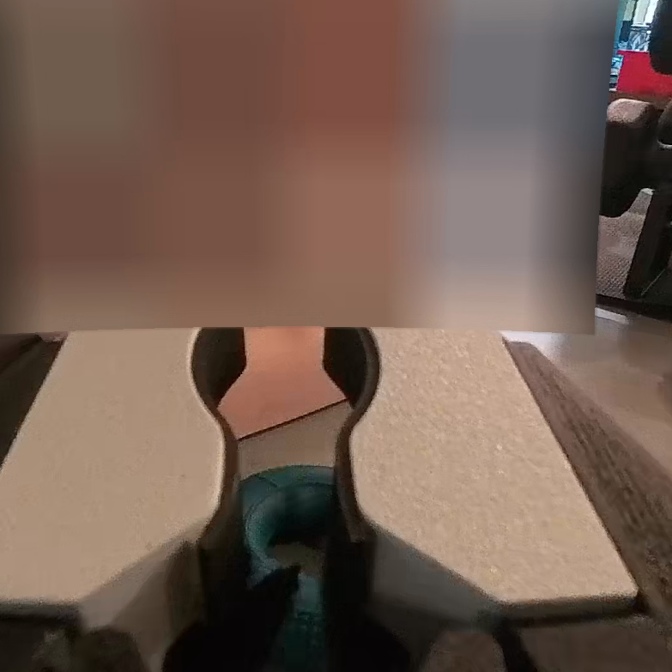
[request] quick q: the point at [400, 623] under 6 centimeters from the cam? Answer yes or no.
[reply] No.
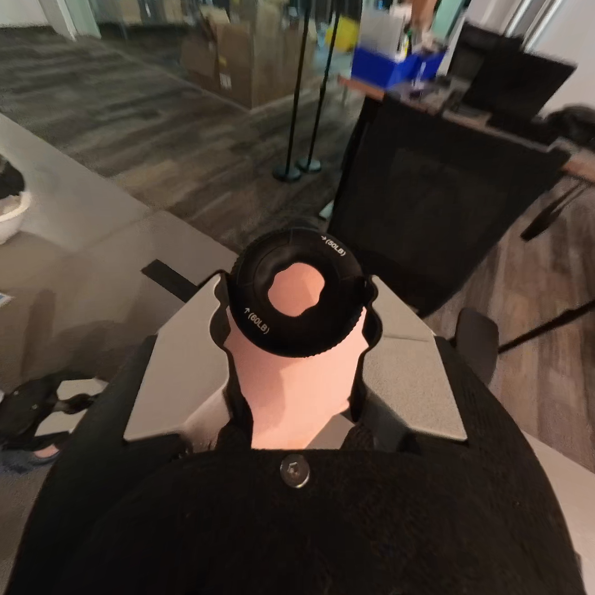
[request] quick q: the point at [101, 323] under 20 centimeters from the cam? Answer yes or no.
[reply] No.
